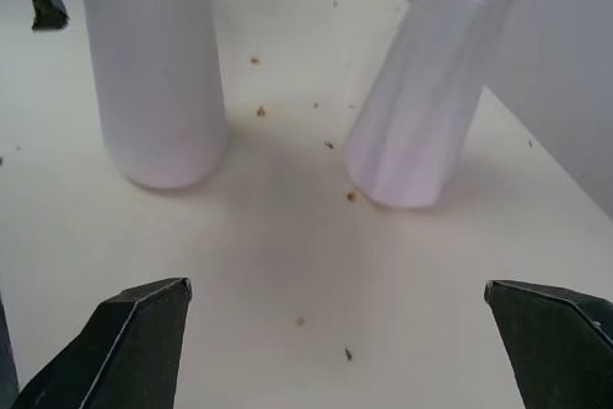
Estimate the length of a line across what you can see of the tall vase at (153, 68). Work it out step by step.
Real size: about 6.7 cm
Edge pixels: (95, 77), (218, 60)
Size in pixels = sqrt((218 - 95)^2 + (77 - 60)^2) = 124 px
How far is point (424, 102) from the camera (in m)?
0.267
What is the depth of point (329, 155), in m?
0.362
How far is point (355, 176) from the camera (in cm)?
33.0
